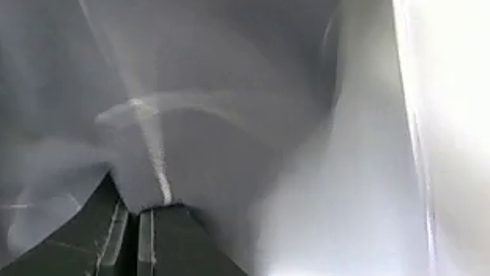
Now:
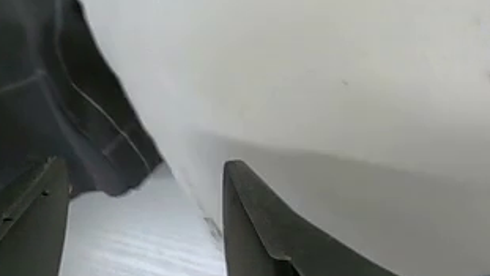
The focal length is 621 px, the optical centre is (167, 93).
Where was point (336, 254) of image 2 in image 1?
on the gripper
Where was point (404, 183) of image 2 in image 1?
out of view
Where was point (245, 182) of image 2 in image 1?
on the gripper
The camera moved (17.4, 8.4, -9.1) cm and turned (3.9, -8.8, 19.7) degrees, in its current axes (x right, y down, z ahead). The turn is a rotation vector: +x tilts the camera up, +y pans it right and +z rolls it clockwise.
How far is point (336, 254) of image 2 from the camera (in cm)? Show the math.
In image 1: it moves with the camera, so can't triangulate
Estimated depth ≈ 8.8 cm
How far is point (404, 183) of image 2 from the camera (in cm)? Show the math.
In image 1: out of view, so can't triangulate
Estimated depth ≈ 19.8 cm
